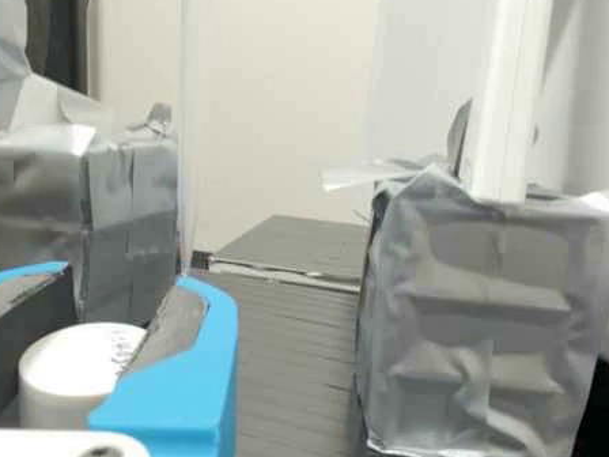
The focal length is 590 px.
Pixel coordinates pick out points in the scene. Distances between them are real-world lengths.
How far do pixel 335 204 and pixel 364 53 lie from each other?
0.27 m

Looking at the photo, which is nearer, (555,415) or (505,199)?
(505,199)

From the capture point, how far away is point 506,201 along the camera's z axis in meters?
0.23

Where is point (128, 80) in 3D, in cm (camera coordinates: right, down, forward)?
(-34.0, -28.6, 114.9)

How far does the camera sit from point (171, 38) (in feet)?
3.62

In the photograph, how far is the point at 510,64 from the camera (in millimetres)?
231

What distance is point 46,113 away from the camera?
342 millimetres

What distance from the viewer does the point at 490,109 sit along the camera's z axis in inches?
9.13

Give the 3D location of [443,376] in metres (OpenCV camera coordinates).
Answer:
(0.058, 0.062, 0.249)

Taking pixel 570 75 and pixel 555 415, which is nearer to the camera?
pixel 555 415

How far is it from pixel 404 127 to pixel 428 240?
0.22 m

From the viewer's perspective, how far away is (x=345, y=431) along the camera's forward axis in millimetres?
268

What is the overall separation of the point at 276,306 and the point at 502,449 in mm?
195

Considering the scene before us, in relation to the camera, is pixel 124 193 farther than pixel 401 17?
No

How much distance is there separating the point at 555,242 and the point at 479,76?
0.238 ft

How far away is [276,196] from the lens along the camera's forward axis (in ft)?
3.63

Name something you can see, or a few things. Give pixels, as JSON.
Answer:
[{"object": "white cylindrical cap", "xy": [75, 374]}]

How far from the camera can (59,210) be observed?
288mm
